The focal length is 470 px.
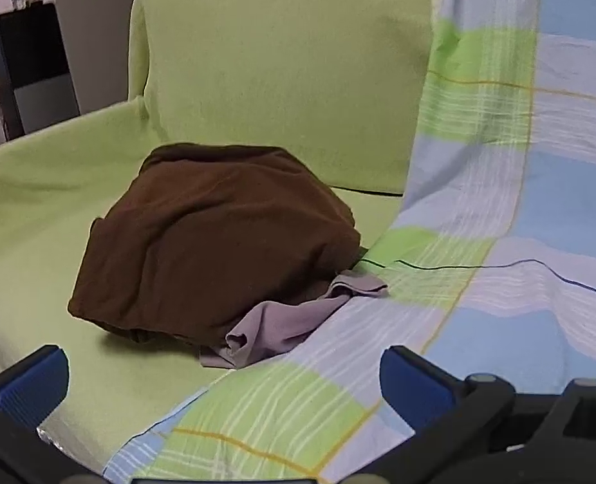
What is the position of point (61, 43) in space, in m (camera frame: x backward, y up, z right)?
(-1.904, 0.928, -1.065)

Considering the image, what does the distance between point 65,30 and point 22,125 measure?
48.4cm

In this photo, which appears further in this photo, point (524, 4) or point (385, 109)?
point (385, 109)

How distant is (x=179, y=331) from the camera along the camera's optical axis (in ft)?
1.449

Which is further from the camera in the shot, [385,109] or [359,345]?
[385,109]

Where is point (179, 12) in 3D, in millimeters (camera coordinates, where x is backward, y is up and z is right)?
(-885, 469, -229)

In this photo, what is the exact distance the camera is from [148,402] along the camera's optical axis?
405 mm

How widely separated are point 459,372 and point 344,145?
43.9cm

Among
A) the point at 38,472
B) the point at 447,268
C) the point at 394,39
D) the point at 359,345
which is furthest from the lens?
the point at 394,39

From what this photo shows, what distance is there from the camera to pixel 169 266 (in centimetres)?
45.7

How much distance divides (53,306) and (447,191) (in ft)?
1.688

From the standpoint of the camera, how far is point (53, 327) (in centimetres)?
52.7

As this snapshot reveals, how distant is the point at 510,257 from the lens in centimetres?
50.5

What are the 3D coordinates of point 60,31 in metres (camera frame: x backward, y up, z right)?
(-1.850, 0.963, -1.045)

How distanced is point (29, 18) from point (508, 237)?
7.253 feet

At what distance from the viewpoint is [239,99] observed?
0.837 m

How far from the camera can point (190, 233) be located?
46.2 centimetres

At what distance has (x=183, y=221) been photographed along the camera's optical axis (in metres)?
0.465

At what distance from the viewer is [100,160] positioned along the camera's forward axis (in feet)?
3.095

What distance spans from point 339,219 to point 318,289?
0.265ft

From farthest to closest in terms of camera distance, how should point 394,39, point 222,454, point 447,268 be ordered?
point 394,39, point 447,268, point 222,454

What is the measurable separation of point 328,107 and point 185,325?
424 millimetres

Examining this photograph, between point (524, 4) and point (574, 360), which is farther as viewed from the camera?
point (524, 4)
